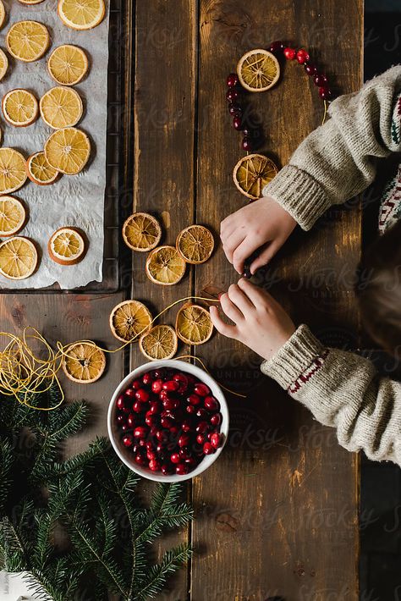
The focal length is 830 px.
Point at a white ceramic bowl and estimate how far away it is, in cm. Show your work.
Location: (126, 451)
Edge pixels: (129, 466), (204, 372)
Span in pixels = √((204 - 129)² + (466 - 372)²) = 120 px
Physical span ≈ 14.5 cm
Depth = focal length × physical span / span in pixels = 830 × 14.5 / 120 = 100.3 cm
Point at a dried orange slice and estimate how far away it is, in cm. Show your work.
Location: (254, 174)
Edge pixels: (241, 193), (266, 157)
Span in pixels = √((266 - 241)² + (193 - 157)²) = 44 px
Physical span ≈ 5.6 cm
Depth = focal length × physical span / span in pixels = 830 × 5.6 / 44 = 105.6 cm
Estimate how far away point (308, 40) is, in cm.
105.6
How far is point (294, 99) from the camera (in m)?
1.056
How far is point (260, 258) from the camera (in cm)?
103.8
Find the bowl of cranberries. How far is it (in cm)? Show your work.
Location: (168, 421)
Edge pixels: (167, 361), (168, 481)
Span in pixels = √((168 - 167)² + (481 - 361)²) = 120 px
Physical span ≈ 14.4 cm
Depth = focal length × physical span / span in pixels = 830 × 14.4 / 120 = 99.6 cm
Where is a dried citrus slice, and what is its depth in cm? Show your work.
Location: (68, 151)
Edge pixels: (65, 173), (71, 127)
Span in pixels = √((71 - 65)² + (173 - 127)²) = 46 px
Physical span ≈ 5.9 cm
Depth = focal length × physical span / span in pixels = 830 × 5.9 / 46 = 106.5 cm
